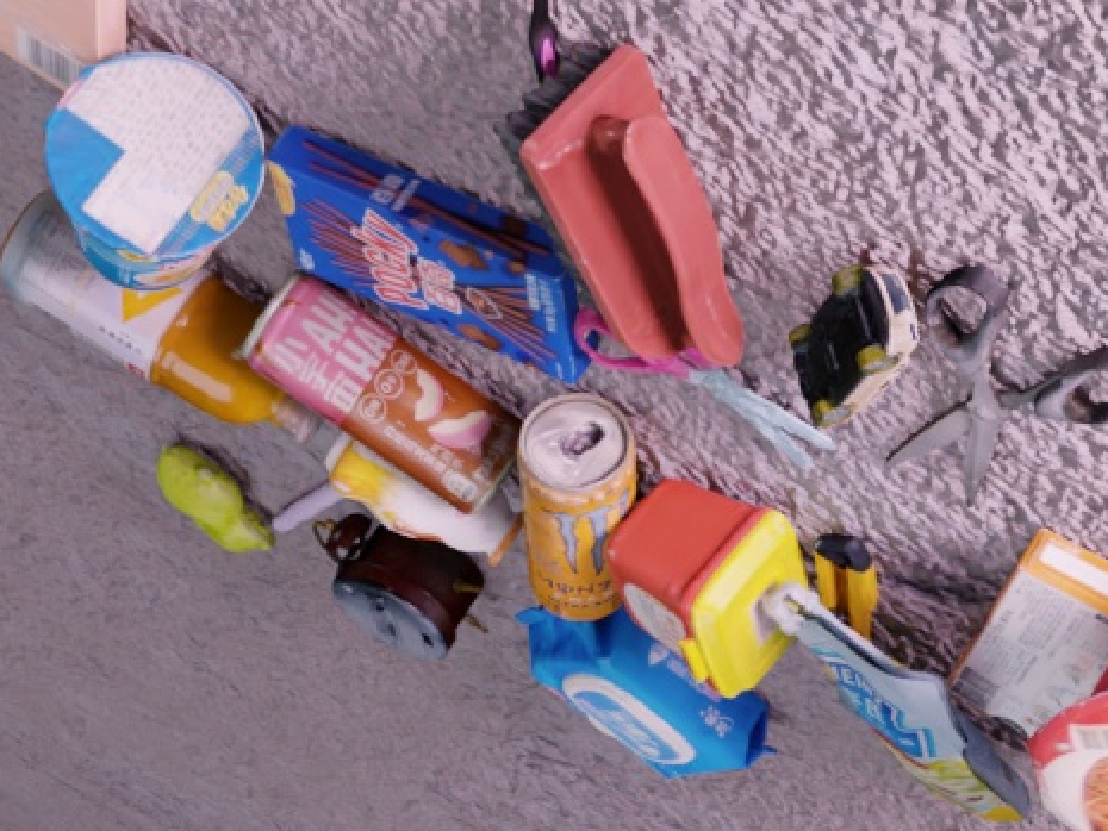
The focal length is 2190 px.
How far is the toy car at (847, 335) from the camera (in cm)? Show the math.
Endpoints: (905, 279), (805, 408)
True size ≈ 6.5 cm
Apparent size = √((905 − 805)² + (408 − 279)²) = 163 px
Depth = focal length × true size ÷ apparent size = 2190 × 6.5 ÷ 163 = 87.3 cm
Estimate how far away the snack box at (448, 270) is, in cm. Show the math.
Endpoints: (270, 178), (580, 308)
True size ≈ 15.5 cm
Apparent size = √((580 − 270)² + (308 − 178)²) = 336 px
Depth = focal length × true size ÷ apparent size = 2190 × 15.5 ÷ 336 = 101.0 cm
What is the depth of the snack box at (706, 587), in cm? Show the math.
Endpoints: (636, 502), (787, 648)
True size ≈ 10.4 cm
Apparent size = √((787 − 636)² + (648 − 502)²) = 210 px
Depth = focal length × true size ÷ apparent size = 2190 × 10.4 ÷ 210 = 108.5 cm
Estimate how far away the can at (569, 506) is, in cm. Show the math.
Endpoints: (576, 391), (576, 621)
True size ≈ 11.7 cm
Apparent size = 621 − 391 = 230 px
Depth = focal length × true size ÷ apparent size = 2190 × 11.7 ÷ 230 = 111.4 cm
